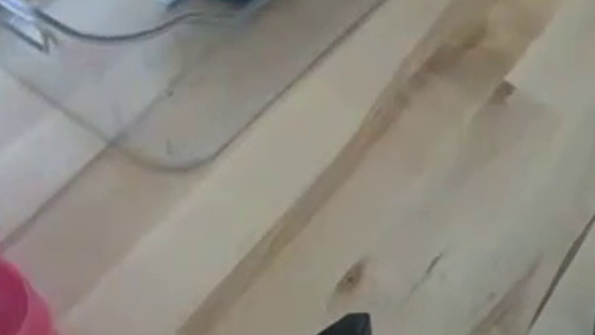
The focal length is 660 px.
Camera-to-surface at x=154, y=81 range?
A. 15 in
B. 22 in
A. 15 in
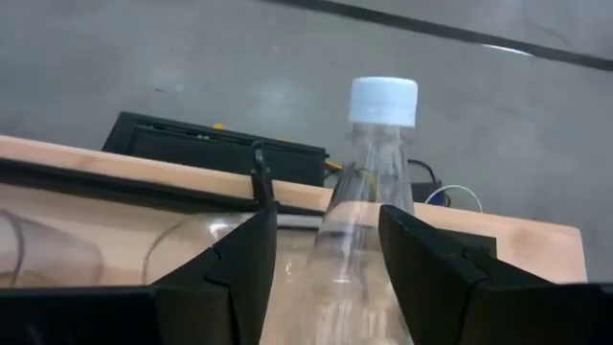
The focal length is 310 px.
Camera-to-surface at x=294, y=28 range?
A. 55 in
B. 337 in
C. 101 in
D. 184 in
A. 55 in
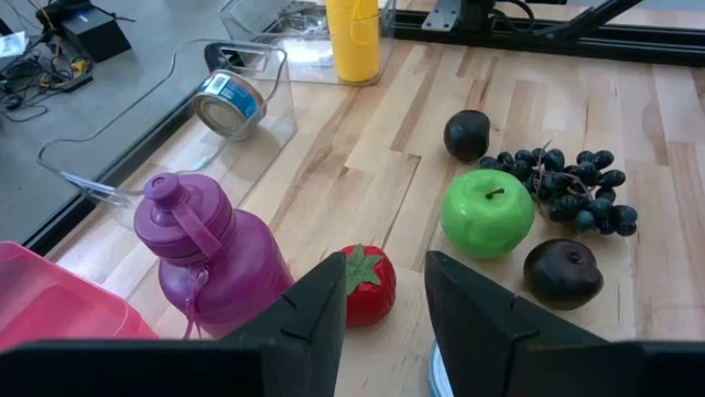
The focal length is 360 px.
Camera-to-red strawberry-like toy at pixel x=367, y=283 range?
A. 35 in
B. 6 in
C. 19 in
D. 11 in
D. 11 in
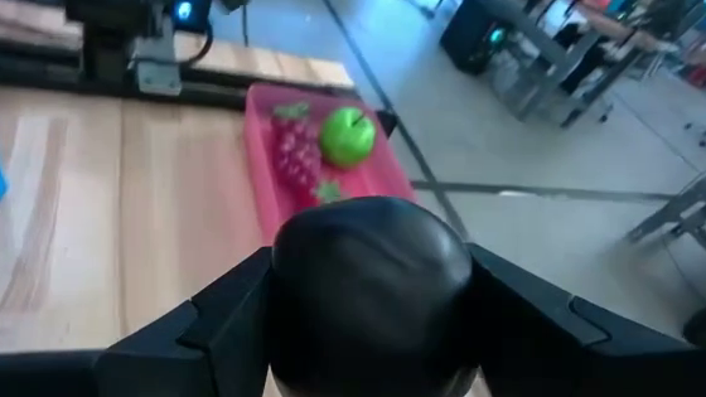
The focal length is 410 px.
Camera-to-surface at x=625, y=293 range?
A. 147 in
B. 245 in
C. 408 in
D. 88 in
D. 88 in
